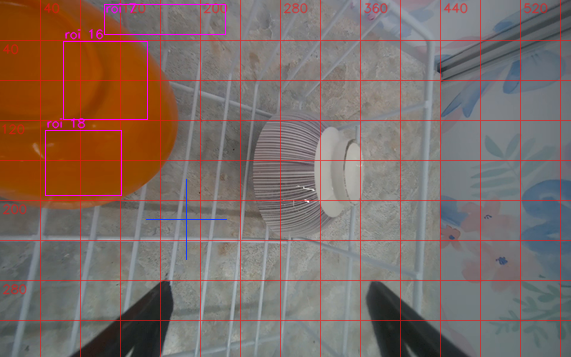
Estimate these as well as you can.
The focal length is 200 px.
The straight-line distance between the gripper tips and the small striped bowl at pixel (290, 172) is 7.4 cm.
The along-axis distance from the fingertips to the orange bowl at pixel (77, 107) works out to 3.2 cm.
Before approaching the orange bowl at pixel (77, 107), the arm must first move 8.4 cm to the left and 7.4 cm up.
